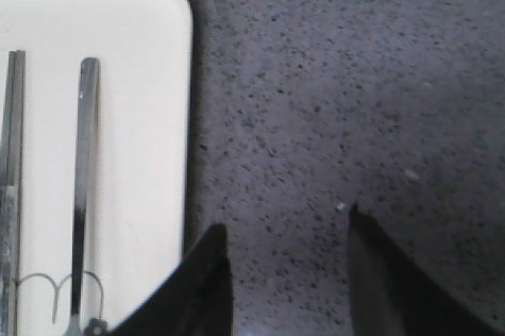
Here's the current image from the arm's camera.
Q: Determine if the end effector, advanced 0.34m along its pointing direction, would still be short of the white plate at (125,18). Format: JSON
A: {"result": false}
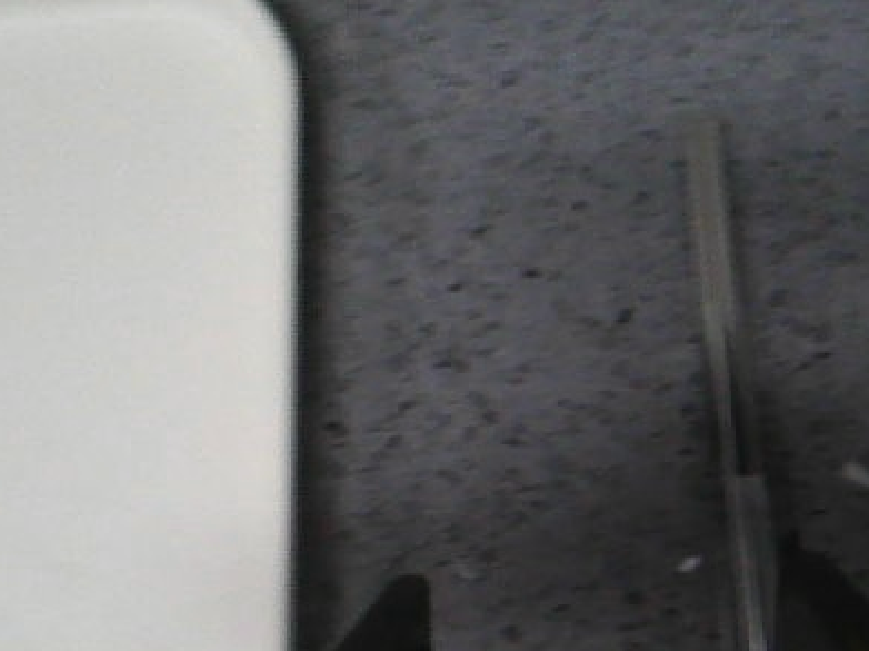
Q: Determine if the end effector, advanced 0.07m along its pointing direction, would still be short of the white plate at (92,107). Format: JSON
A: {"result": true}
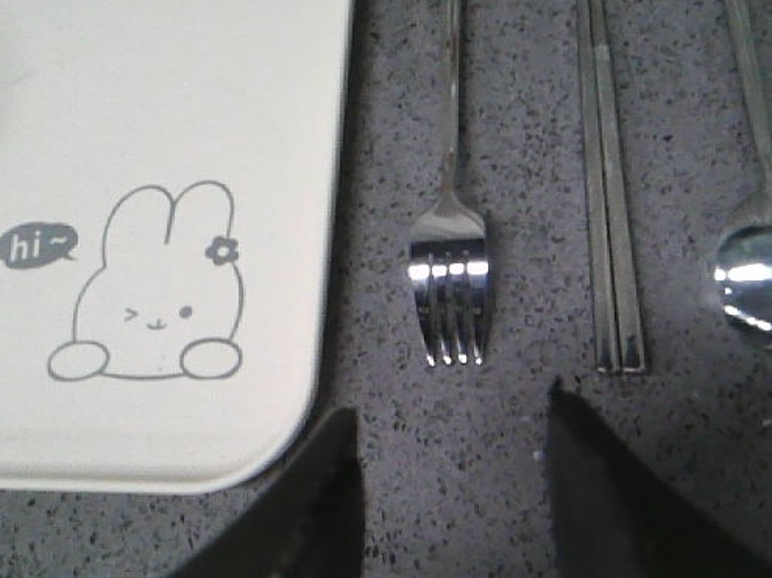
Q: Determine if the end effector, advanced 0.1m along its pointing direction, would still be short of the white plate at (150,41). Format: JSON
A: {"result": true}
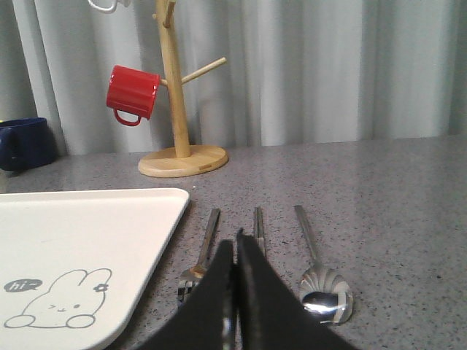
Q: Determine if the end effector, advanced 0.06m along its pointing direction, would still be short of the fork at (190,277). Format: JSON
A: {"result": true}
